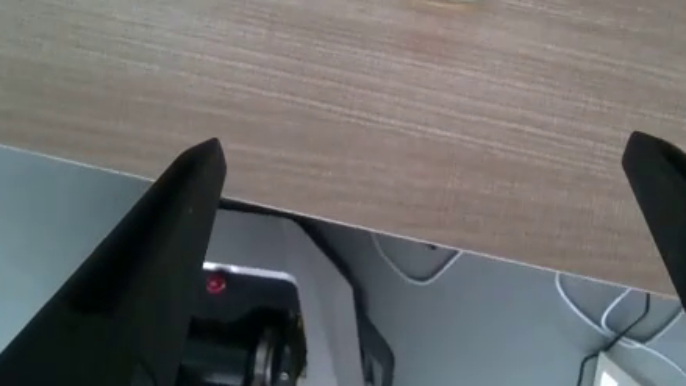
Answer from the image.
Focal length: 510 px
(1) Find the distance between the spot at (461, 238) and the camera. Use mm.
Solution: Depth: 313 mm.
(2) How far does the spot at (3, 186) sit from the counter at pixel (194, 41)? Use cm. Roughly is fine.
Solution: 96 cm
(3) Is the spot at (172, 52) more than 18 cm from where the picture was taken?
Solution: Yep
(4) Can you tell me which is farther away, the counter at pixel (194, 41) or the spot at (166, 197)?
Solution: The counter at pixel (194, 41), it's more distant.
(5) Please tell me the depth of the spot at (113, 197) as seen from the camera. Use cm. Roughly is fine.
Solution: 105 cm from the camera.
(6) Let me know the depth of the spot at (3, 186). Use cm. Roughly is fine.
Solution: The camera is 108 cm from the spot at (3, 186).
